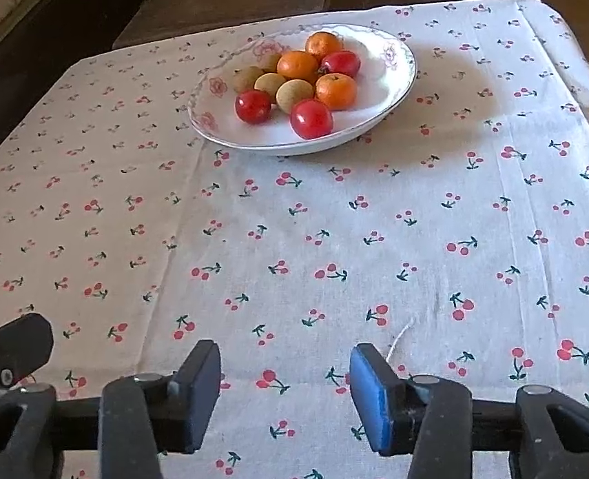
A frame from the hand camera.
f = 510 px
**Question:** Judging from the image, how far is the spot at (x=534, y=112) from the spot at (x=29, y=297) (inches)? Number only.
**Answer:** 15.8

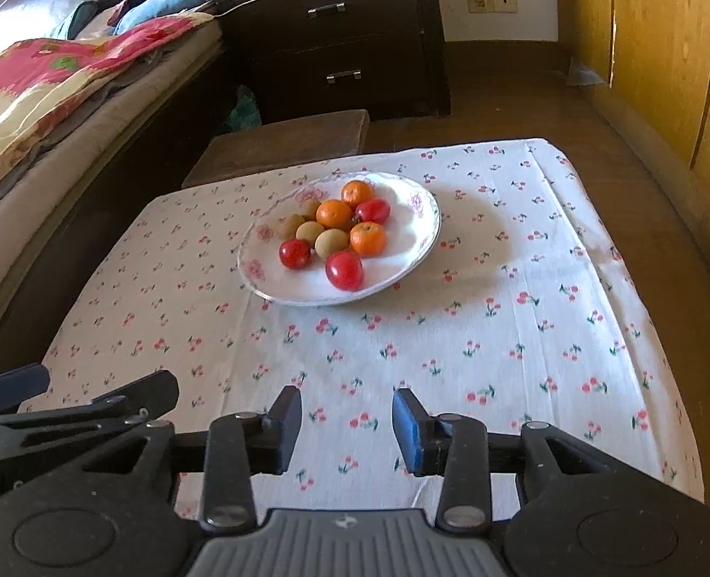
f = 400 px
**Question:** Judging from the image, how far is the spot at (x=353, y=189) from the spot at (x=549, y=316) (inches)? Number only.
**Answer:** 8.6

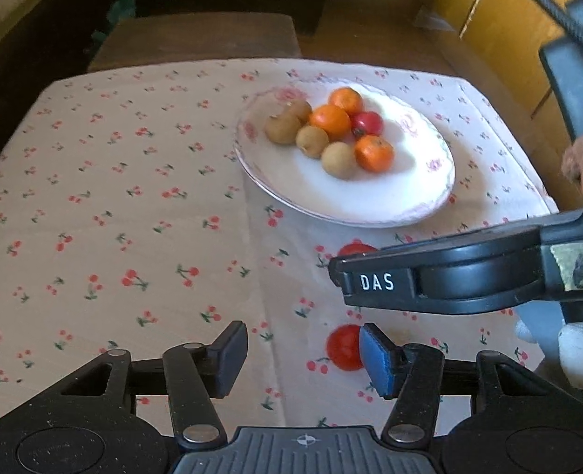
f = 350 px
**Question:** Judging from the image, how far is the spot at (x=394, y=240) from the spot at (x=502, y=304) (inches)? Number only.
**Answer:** 7.0

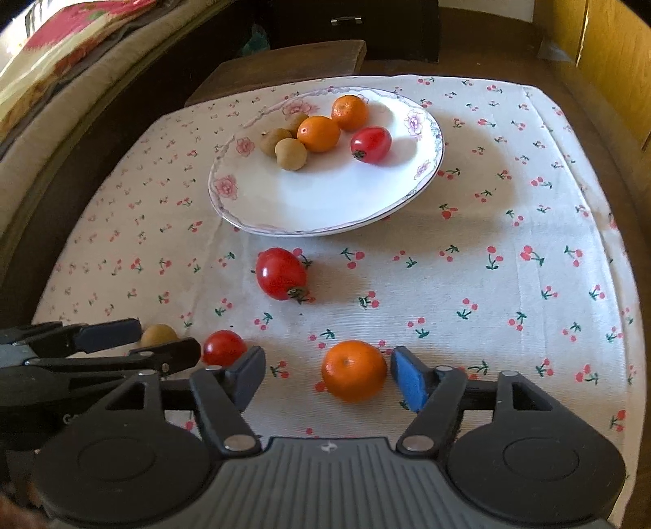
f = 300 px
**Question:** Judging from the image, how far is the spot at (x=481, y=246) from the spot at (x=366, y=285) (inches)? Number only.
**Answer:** 3.3

